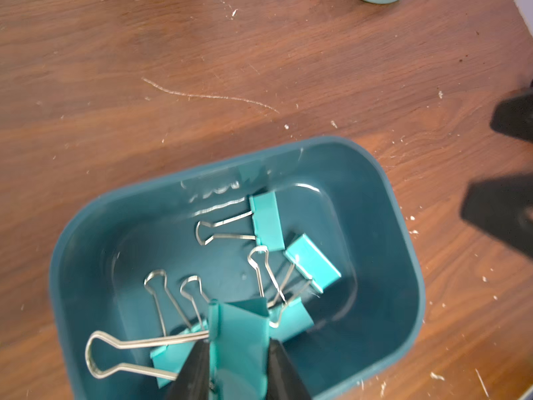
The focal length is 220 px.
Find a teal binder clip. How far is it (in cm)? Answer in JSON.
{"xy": [315, 267], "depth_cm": 21.6}
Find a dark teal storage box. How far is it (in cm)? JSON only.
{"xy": [131, 234], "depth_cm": 19.5}
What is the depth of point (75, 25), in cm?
21.3
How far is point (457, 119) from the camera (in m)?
0.298
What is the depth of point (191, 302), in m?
0.200
